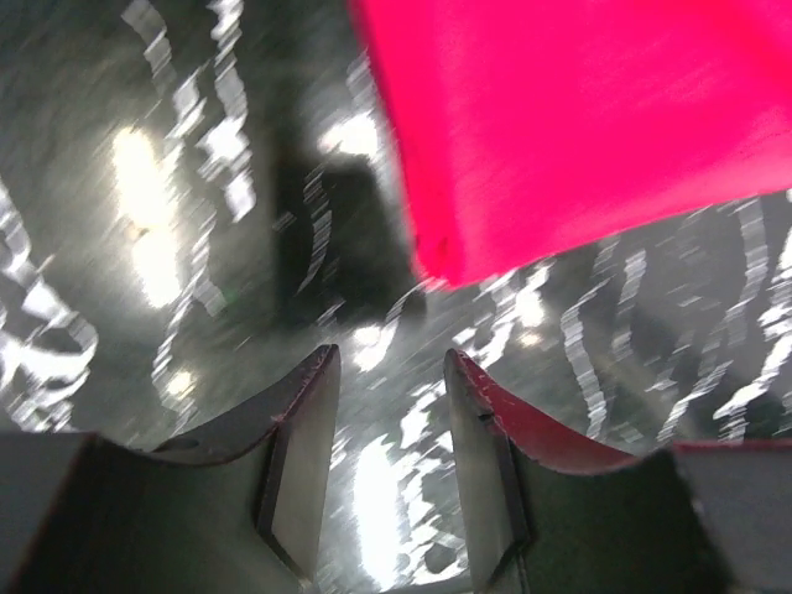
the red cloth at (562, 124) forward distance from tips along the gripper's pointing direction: 5 cm
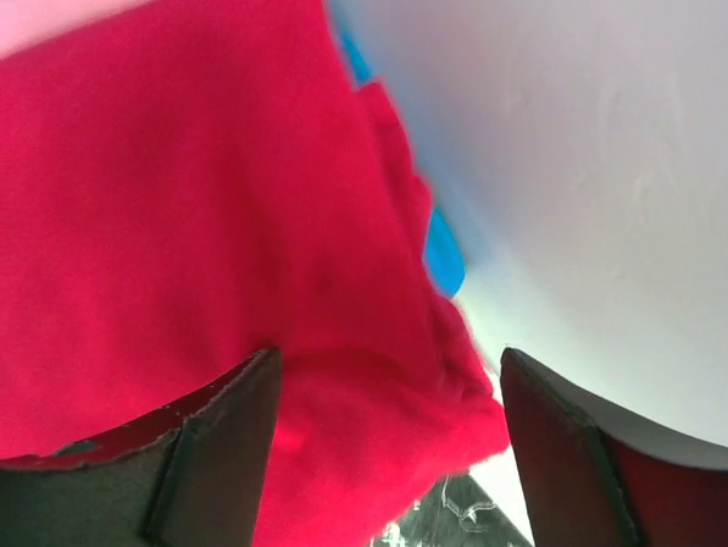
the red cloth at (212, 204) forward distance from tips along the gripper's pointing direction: 4 cm
